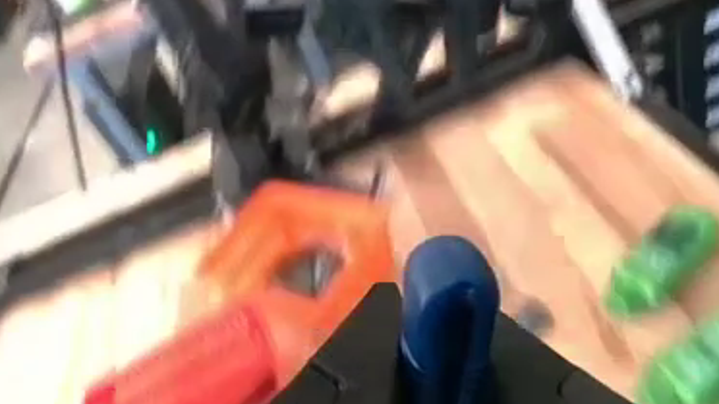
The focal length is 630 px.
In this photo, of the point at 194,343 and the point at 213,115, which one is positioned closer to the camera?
the point at 194,343

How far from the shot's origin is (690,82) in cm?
80.1

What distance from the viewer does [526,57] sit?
30.47 inches

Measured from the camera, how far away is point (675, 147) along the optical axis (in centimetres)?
58.1

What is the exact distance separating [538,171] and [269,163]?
11.51 inches

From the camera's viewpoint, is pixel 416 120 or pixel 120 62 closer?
pixel 416 120

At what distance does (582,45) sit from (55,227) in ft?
2.438

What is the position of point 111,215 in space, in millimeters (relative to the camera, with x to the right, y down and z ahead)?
(-336, 19, 850)

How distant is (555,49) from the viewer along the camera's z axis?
760 mm

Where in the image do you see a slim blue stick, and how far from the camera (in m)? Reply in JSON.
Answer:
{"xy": [445, 300], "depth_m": 0.076}

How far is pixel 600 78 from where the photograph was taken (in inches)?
28.04

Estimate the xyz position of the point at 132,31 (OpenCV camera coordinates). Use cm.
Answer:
(-71.7, -53.7, 199.6)

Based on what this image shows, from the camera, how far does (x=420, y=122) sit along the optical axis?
0.774 m

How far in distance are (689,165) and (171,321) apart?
0.530m

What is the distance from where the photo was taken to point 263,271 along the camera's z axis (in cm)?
60.6

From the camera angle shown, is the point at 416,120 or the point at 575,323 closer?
the point at 575,323

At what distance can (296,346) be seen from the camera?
1.655 ft

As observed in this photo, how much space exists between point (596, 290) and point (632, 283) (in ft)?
0.135
